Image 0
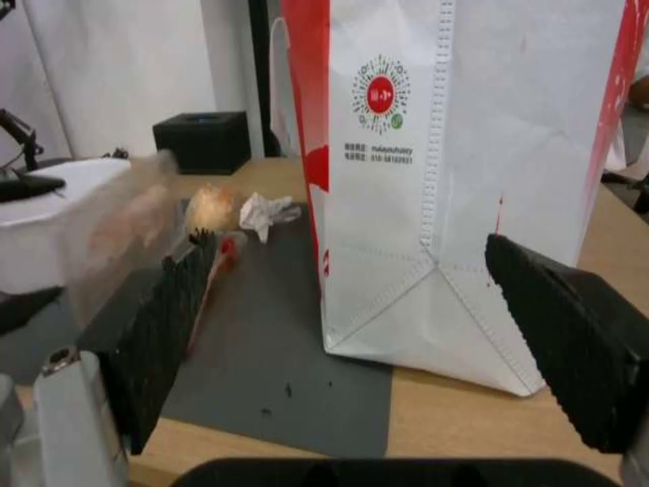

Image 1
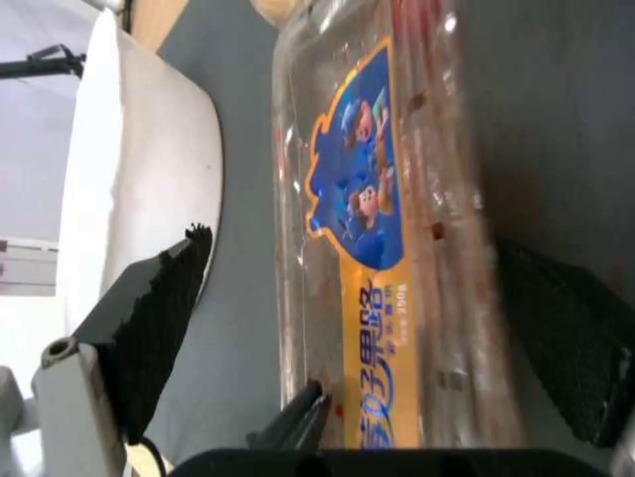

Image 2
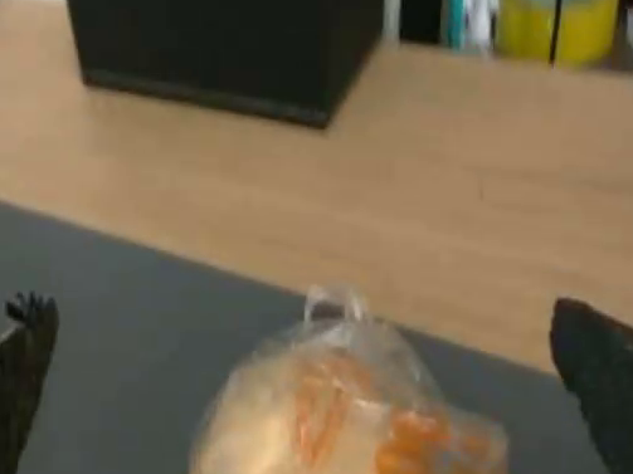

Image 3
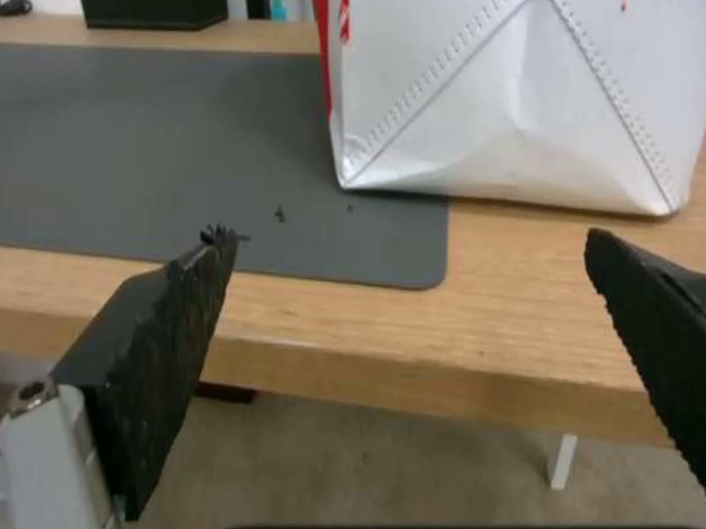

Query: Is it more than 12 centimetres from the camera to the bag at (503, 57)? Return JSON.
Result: {"value": true}
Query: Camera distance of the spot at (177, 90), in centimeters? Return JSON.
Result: {"value_cm": 45.5}
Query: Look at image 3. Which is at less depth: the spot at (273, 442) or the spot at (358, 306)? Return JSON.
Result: {"value": "spot at (358, 306)"}
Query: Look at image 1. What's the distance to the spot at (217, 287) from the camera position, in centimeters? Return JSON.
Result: {"value_cm": 28.4}
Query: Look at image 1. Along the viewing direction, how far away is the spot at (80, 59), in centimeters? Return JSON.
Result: {"value_cm": 65.3}
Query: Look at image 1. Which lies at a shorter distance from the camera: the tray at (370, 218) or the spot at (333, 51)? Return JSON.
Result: {"value": "tray at (370, 218)"}
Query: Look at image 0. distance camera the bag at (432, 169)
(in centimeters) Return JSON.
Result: {"value_cm": 26.2}
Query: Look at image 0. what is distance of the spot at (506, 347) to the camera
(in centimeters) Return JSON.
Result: {"value_cm": 28.7}
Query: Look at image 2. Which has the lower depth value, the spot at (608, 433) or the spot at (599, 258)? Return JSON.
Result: {"value": "spot at (608, 433)"}
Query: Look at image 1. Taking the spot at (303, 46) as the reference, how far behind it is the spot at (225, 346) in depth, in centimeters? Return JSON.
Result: {"value_cm": 10.5}
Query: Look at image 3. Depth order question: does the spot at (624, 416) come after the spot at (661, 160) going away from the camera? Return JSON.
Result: {"value": false}
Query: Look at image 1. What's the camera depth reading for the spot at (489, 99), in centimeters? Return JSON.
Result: {"value_cm": 13.3}
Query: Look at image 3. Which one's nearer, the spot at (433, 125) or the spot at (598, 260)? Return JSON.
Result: {"value": "spot at (598, 260)"}
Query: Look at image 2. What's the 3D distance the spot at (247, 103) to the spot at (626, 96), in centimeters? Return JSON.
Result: {"value_cm": 22.5}
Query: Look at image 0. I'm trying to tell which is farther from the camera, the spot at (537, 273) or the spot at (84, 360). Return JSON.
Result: {"value": "spot at (537, 273)"}
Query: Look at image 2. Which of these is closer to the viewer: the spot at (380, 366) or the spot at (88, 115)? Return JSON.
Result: {"value": "spot at (380, 366)"}
